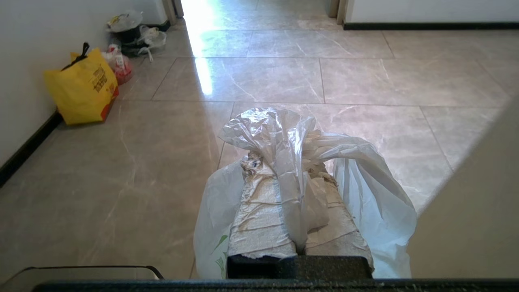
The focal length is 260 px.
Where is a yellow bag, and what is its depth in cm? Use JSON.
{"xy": [80, 87], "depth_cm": 106.4}
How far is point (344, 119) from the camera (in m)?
1.130
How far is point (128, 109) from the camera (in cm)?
124.0
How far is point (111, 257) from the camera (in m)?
0.761
